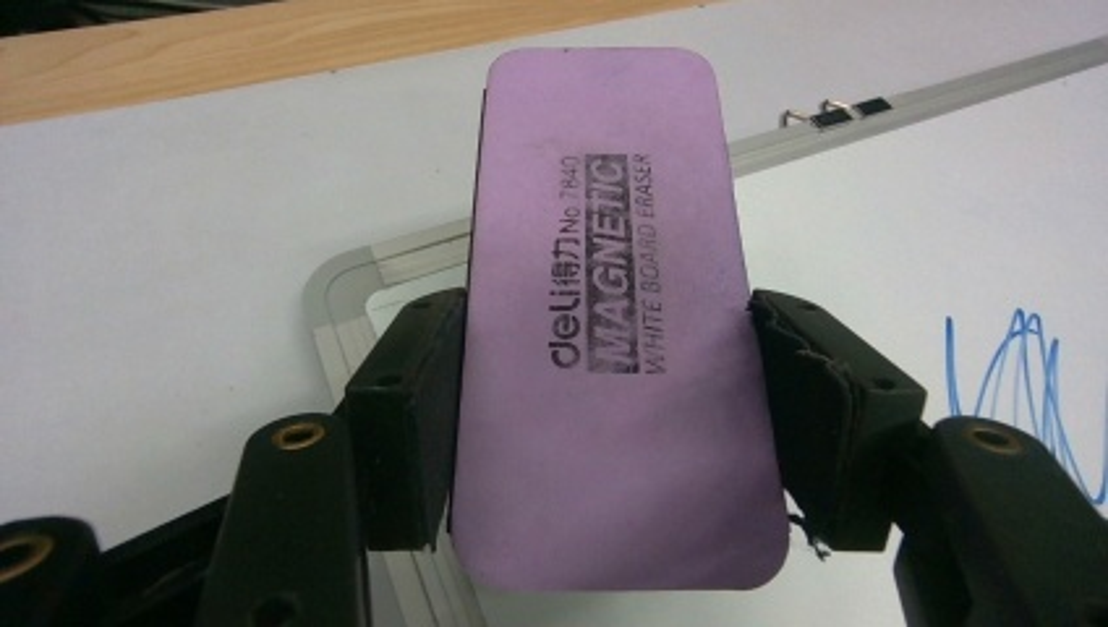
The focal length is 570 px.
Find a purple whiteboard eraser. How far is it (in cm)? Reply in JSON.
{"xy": [620, 497], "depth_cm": 8.3}
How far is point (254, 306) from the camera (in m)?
0.184
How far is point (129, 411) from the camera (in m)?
0.162
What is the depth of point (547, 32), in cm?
29.1
